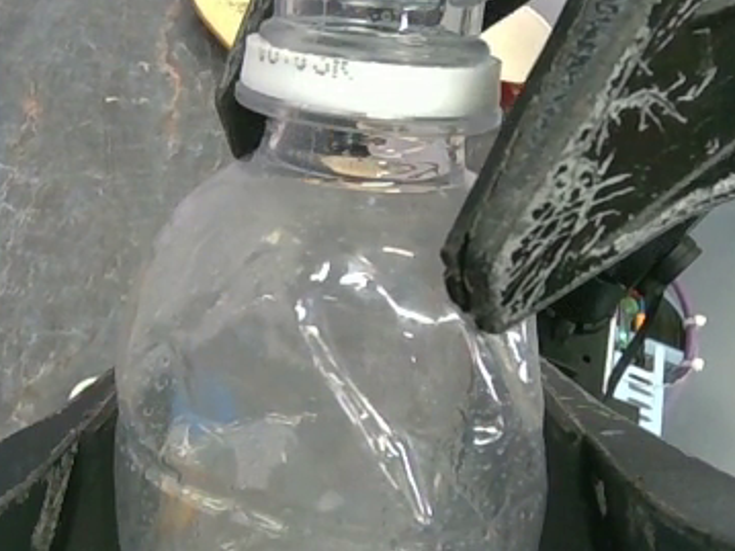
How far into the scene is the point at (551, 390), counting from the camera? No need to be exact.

0.12 m

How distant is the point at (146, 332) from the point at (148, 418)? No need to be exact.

0.01 m

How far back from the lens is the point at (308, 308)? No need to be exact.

0.09 m

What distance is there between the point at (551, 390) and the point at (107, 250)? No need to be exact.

0.45 m

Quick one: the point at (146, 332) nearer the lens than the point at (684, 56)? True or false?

false

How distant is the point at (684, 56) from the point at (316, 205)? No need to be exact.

0.04 m

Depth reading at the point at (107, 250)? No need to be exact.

0.52 m

